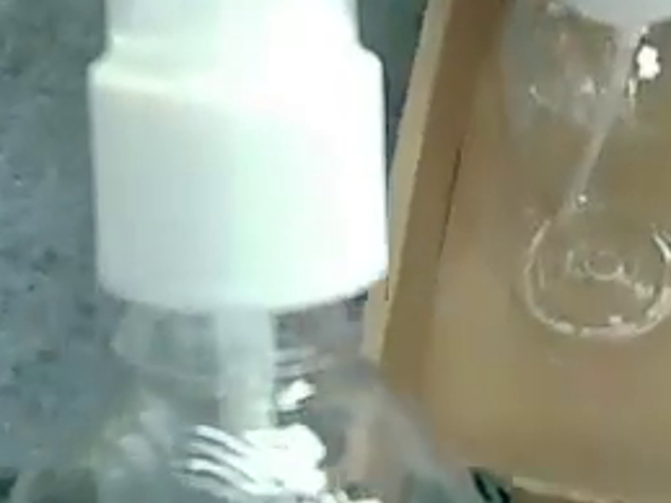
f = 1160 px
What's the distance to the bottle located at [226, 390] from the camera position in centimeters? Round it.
9 cm
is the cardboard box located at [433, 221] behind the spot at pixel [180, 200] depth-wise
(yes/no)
yes
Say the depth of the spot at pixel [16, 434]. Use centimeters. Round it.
28 cm
